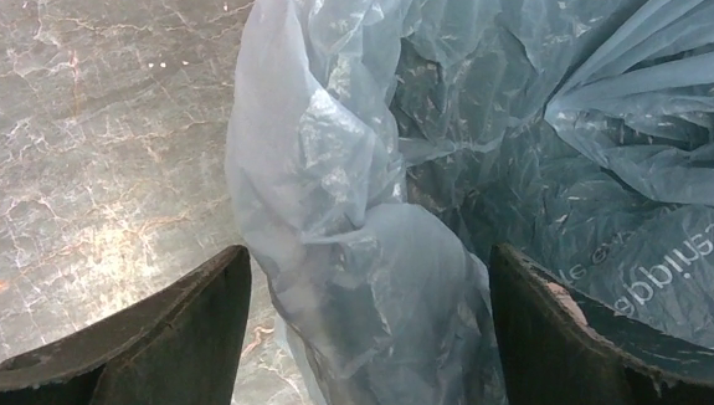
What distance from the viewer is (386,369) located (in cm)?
12.4

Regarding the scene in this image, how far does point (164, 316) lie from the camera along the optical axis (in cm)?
9.6

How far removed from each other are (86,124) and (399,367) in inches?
11.33

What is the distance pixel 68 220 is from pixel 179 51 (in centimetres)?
12.6

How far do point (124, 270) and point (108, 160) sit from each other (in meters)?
0.069

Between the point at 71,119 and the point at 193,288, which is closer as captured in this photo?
the point at 193,288

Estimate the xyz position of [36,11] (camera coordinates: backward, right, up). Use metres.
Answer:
(-0.328, -0.195, 0.116)

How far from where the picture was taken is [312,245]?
0.403 ft

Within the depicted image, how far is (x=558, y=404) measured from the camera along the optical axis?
0.094m

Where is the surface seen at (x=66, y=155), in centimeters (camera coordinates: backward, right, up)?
(-33.2, -17.8, 2.9)

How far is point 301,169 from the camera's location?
0.122m

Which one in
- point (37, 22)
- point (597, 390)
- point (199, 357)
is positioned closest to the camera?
point (597, 390)

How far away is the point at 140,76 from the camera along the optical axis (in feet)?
1.120

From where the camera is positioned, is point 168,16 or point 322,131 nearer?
point 322,131

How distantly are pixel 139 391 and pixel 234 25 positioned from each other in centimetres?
31.3

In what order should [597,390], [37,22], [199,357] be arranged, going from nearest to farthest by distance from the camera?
[597,390], [199,357], [37,22]

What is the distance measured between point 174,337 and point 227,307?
1.28 inches

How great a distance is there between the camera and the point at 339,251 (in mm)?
120

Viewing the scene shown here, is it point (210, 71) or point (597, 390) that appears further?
point (210, 71)

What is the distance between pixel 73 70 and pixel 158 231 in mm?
112

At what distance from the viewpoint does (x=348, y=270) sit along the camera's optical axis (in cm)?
12.1

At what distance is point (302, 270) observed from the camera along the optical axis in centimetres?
12.4

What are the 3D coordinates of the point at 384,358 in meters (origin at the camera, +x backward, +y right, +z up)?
(-0.124, 0.006, -0.036)
